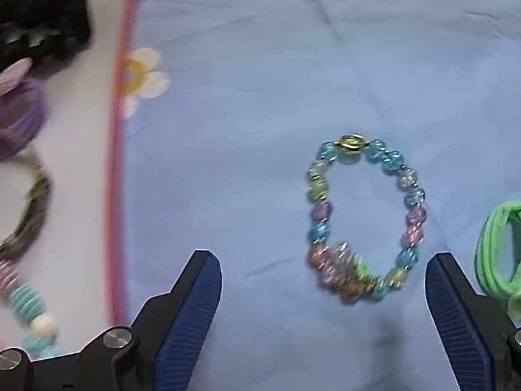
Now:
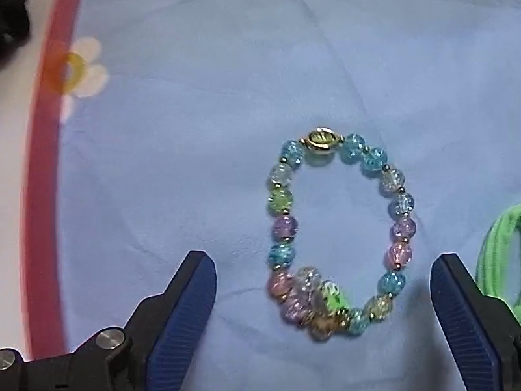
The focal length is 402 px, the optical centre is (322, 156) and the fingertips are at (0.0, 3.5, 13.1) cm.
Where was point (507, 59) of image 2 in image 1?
[504, 82]
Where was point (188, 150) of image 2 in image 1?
[240, 146]
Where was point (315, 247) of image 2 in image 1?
[346, 226]
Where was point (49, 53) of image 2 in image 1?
[120, 58]
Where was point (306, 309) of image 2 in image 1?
[339, 275]
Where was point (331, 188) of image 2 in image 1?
[358, 181]
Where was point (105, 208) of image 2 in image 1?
[166, 191]
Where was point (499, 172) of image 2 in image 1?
[498, 175]
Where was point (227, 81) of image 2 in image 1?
[272, 92]
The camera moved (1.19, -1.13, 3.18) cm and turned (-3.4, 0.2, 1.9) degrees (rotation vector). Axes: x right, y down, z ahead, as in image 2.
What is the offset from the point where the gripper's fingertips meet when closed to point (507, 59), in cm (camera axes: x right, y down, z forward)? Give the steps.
Same point in image 1: (504, 82)
Lens distortion: too large to triangulate
Depth ≈ 18.2 cm
Right of the camera ≈ 9.2 cm
Down from the camera ≈ -4.9 cm
From the fingertips = (right, down, depth) - fingertips = (9.2, -4.9, 18.2) - (0.0, 3.5, 13.1) = (9.2, -8.4, 5.1) cm
Would closing now pinch that exact spot? no
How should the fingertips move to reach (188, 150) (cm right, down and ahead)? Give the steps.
Same point in image 1: (240, 146)
Lens distortion: small
Without the rotation = (240, 146) rotated by (3.4, -0.2, -1.9) degrees = (238, 125)
Shift in x = 238 - 188 = 50 px
Pixels from centre = 238 - 322 = -84 px
Depth = (focal length × move right - pixels from centre × move ahead) / shift = (402 × 1.19 - (-84) × 3.18) / 50 = (478.38 - (-267.12)) / 50 = 745.5 / 50 = 14.9 cm
Right of the camera ≈ -5.2 cm
Down from the camera ≈ -0.2 cm
From the fingertips = (right, down, depth) - fingertips = (-5.2, -0.2, 14.9) - (0.0, 3.5, 13.1) = (-5.2, -3.7, 1.8) cm
Would closing now pinch that exact spot? no
